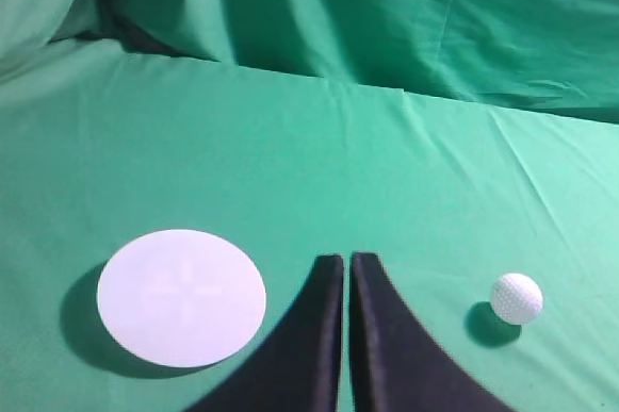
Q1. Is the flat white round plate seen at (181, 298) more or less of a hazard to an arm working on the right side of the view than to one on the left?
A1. less

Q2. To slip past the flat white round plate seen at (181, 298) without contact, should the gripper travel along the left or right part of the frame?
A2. right

